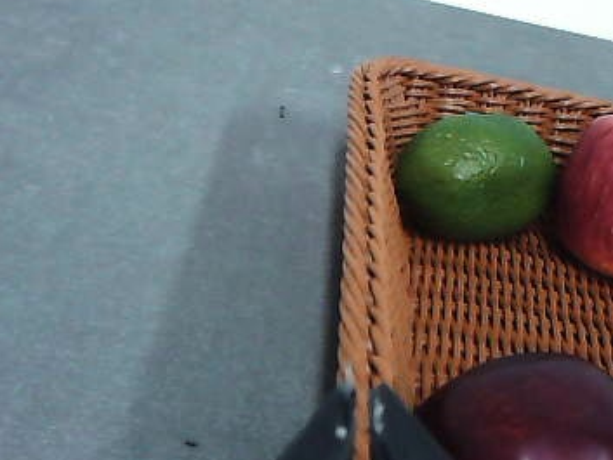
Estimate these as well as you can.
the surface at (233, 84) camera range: 0.49 m.
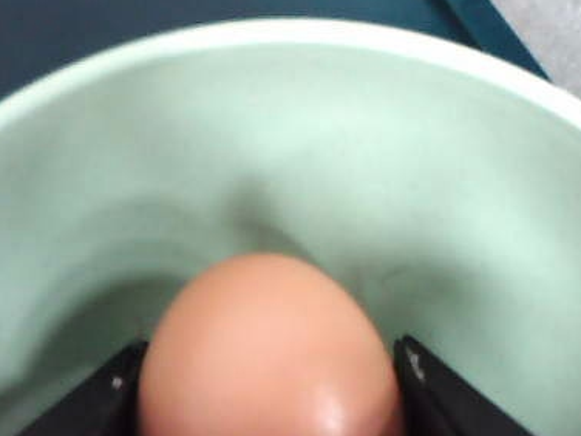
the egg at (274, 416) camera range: 0.10 m.
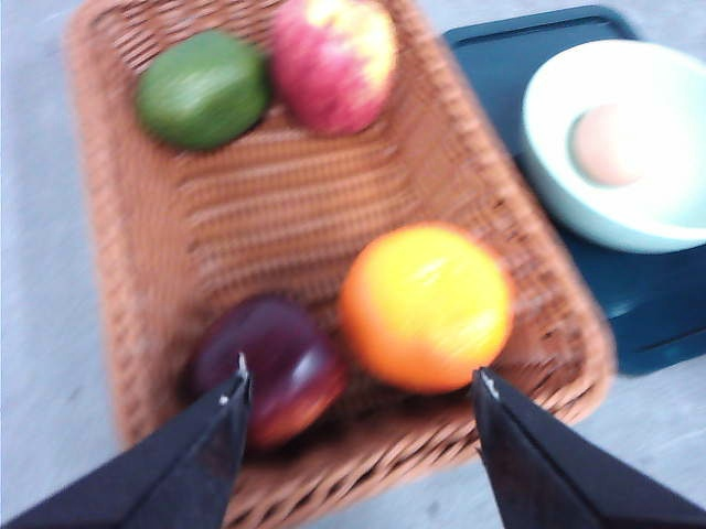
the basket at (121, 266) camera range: 0.21 m.
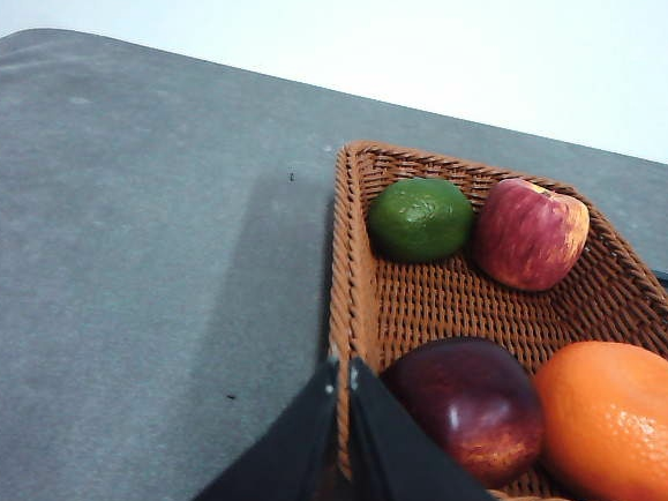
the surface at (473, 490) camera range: 0.07 m.
